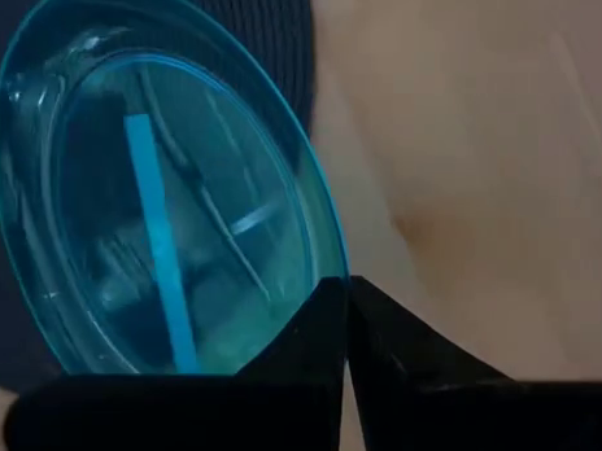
whether the spot at pixel (466, 198) is farther from the viewer than the spot at pixel (27, 8)
=> nope
Camera distance of the spot at pixel (398, 347) in cm?
=> 6.8 cm
Is the spot at pixel (474, 163) less than 40 cm from the camera?
=> yep
depth of the spot at pixel (398, 34)
Use cm.
=> 18.8 cm
Need depth of the spot at pixel (371, 74) from the camera. Use cm.
=> 19.3 cm
How far into the scene is the spot at pixel (383, 204), counting from the camera in cm?
=> 19.6 cm
How far do you reckon the spot at pixel (398, 34) is from the spot at pixel (371, 74) in cm?
=> 2.1 cm
